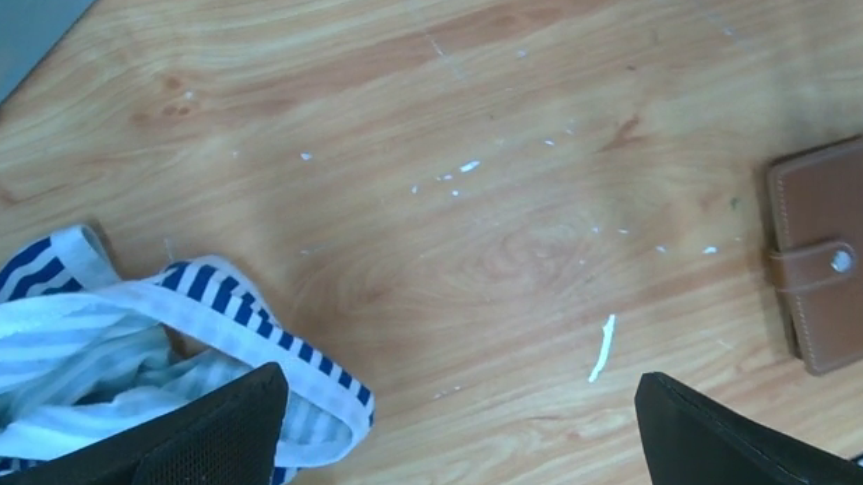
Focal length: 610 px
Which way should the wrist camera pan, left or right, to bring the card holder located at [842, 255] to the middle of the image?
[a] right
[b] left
[a]
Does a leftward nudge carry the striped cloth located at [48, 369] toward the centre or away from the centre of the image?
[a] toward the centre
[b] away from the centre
[b]
